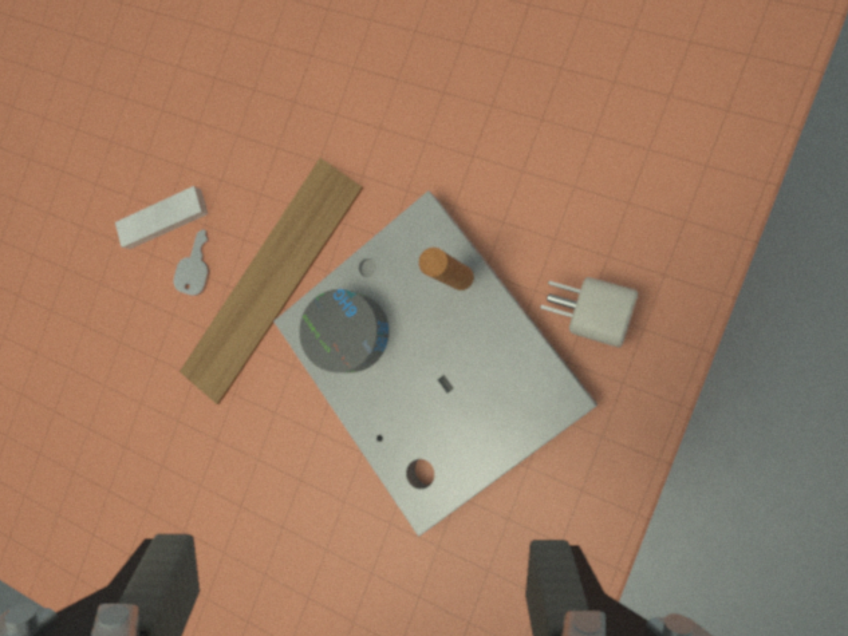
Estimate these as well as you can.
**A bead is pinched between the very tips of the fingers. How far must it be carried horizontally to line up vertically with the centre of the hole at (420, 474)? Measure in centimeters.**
6.0

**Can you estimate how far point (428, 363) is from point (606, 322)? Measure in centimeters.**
9.5

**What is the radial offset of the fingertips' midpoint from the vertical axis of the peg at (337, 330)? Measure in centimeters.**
11.6

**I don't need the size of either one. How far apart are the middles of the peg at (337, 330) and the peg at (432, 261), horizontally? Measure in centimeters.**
6.8

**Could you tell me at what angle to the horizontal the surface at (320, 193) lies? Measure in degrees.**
0

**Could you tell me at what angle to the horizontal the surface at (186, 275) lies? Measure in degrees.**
0

